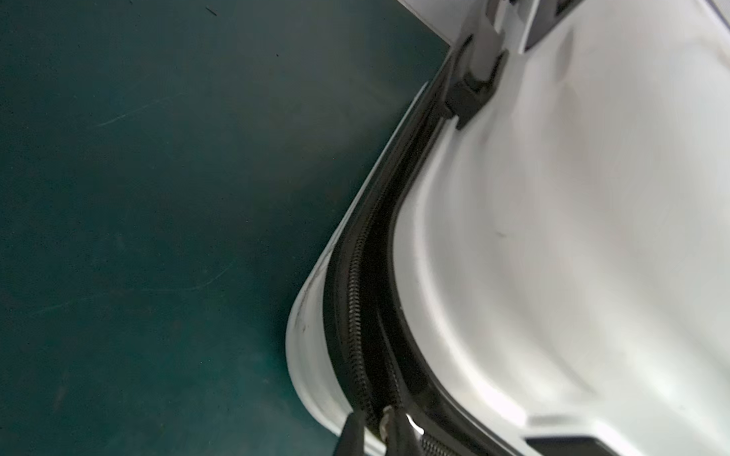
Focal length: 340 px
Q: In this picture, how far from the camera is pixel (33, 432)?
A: Around 15.8 centimetres
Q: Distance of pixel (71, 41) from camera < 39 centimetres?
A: Yep
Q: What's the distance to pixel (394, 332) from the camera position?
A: Around 12.7 centimetres
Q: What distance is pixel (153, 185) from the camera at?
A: Around 22.2 centimetres
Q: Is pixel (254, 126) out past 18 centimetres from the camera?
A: Yep
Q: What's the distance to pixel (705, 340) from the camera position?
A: Around 7.3 centimetres
